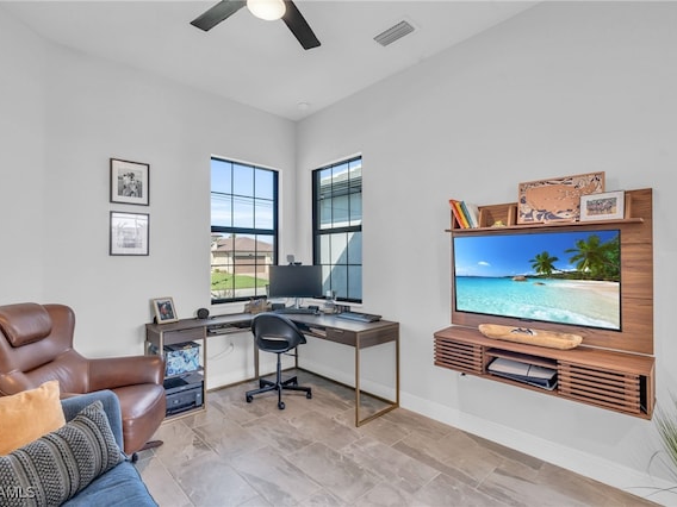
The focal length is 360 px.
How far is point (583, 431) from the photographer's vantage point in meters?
2.29

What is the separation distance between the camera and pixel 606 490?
2.12 meters

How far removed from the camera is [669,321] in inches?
79.2

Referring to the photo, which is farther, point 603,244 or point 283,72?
point 283,72

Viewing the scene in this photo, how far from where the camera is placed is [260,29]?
2.71 meters

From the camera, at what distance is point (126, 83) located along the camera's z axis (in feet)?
10.6

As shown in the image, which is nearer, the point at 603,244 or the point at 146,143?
the point at 603,244

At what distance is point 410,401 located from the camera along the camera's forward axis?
3239 mm

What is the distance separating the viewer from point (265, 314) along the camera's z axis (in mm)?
3301

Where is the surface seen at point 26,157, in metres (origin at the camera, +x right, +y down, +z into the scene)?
(-2.31, -0.71, 2.64)

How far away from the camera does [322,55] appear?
10.1 feet

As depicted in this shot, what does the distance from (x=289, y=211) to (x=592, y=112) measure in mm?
3149

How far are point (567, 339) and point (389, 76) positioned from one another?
2.70 m

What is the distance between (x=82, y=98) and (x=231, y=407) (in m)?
2.97

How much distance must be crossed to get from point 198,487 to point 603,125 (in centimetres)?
331

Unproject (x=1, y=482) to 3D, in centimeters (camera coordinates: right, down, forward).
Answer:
(-112, 76, 119)

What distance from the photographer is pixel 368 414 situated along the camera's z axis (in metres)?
3.15

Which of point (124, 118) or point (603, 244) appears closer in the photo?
point (603, 244)

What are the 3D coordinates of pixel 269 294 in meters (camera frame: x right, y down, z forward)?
(-0.74, 0.45, 3.89)

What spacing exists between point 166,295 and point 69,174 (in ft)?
4.27

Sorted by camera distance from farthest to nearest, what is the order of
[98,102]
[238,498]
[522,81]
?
1. [98,102]
2. [522,81]
3. [238,498]

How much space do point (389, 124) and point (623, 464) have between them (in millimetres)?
3053

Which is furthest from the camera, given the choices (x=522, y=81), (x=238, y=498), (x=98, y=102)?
(x=98, y=102)
